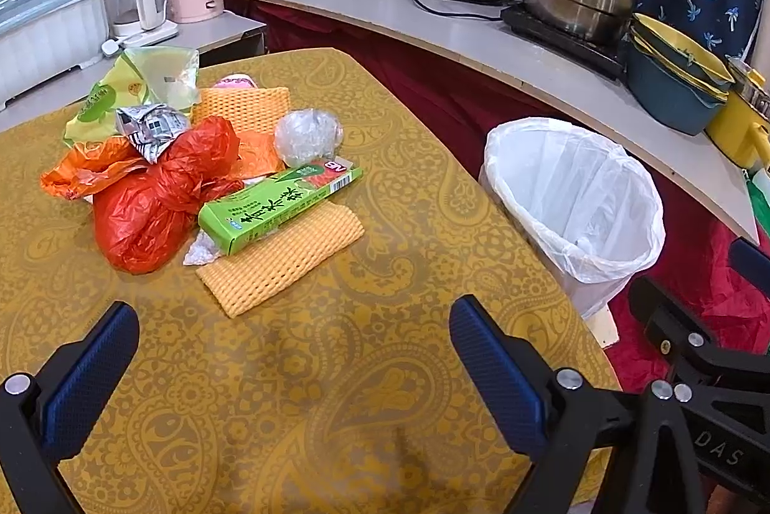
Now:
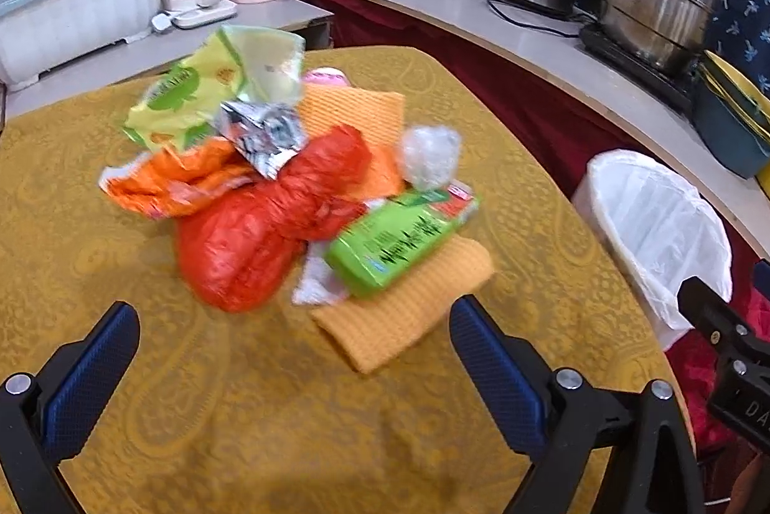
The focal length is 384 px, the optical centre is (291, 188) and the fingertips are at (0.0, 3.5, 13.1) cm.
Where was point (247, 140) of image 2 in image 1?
[135, 135]
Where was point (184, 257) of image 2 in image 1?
[96, 230]
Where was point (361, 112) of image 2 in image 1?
[253, 108]
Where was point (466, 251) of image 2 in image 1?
[333, 215]
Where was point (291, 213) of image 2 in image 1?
[170, 189]
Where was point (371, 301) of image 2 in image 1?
[238, 258]
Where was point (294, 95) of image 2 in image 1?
[191, 99]
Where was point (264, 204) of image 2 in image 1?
[153, 184]
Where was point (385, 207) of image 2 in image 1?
[260, 182]
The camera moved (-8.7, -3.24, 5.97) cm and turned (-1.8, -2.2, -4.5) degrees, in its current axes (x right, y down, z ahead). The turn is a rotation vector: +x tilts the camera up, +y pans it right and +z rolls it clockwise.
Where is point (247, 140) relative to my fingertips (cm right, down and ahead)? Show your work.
Same point in image 1: (135, 135)
Lens distortion: too large to triangulate
Estimated depth ≈ 24.8 cm
Right of the camera = (x - centre x) × depth / focal length = (247 - 291) × 24.8 / 384 = -2.8 cm
Down from the camera = (y - centre y) × depth / focal length = (140 - 188) × 24.8 / 384 = -3.1 cm
Offset = (right, down, depth) - fingertips = (-2.8, -3.1, 24.8) - (0.0, 3.5, 13.1) = (-2.8, -6.6, 11.7) cm
Between the fingers? no
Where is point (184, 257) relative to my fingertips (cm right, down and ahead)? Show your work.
Same point in image 1: (96, 230)
Lens distortion: too large to triangulate
Estimated depth ≈ 25.2 cm
Right of the camera ≈ -7.3 cm
Down from the camera ≈ 4.7 cm
Offset = (right, down, depth) - fingertips = (-7.3, 4.7, 25.2) - (0.0, 3.5, 13.1) = (-7.3, 1.2, 12.1) cm
Between the fingers? no
